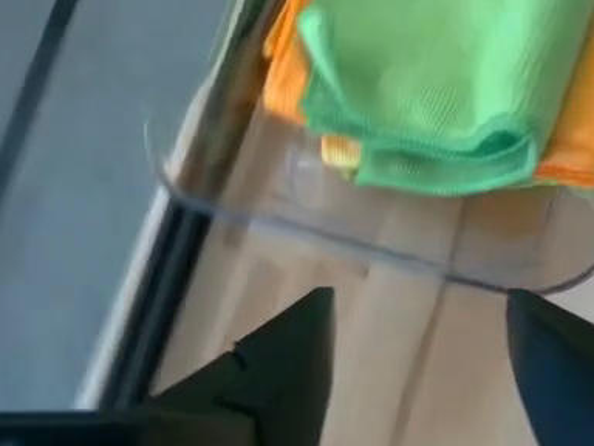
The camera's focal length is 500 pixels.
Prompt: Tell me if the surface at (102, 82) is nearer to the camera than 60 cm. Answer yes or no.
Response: No.

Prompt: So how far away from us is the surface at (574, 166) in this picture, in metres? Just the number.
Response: 0.151

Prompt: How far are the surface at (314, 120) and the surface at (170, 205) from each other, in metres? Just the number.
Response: 0.106

